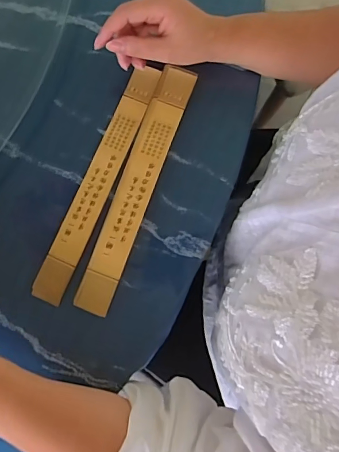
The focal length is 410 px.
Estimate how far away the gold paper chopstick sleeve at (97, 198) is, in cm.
43.6
